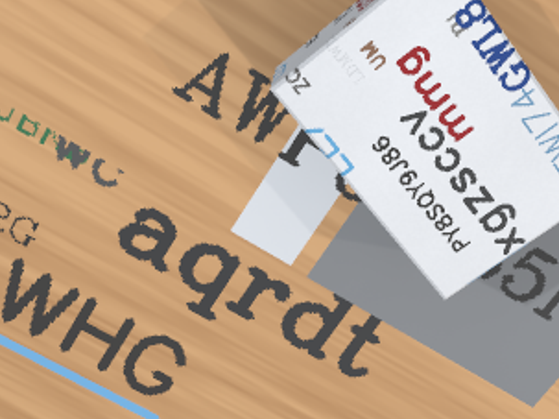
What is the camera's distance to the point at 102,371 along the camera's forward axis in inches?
8.85

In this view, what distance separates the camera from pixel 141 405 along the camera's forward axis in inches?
8.99

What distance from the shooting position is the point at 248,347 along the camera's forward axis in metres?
0.220

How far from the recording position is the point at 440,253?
17.8 cm

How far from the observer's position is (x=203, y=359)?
22.2 cm

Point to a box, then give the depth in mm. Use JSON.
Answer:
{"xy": [438, 122], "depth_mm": 167}

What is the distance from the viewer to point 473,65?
0.533 feet

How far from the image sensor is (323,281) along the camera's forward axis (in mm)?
212

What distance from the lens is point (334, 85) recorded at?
0.166 metres
